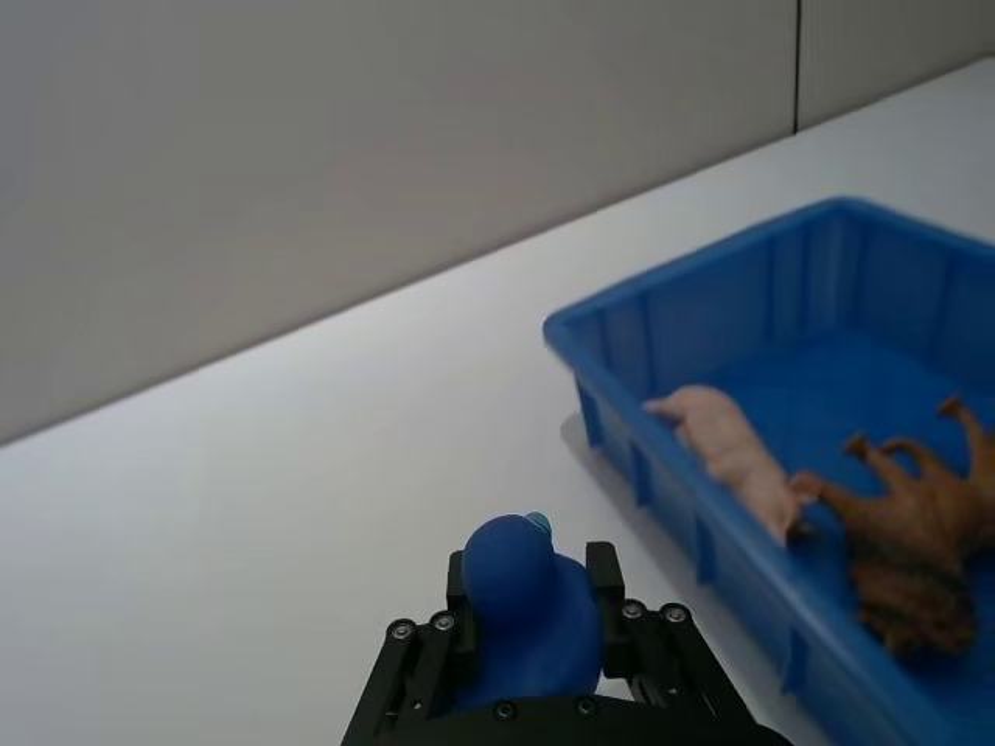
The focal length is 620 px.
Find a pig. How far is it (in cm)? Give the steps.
Pixel: (717, 431)
Endpoints: (677, 392), (799, 518)
Apparent size = √((799 - 677)² + (518 - 392)²) = 175 px
Real size ≈ 7.4 cm
Depth = focal length × real size / apparent size = 620 × 7.4 / 175 = 26.2 cm
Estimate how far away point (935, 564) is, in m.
0.19
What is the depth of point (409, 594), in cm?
26.7
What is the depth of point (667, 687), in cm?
13.8
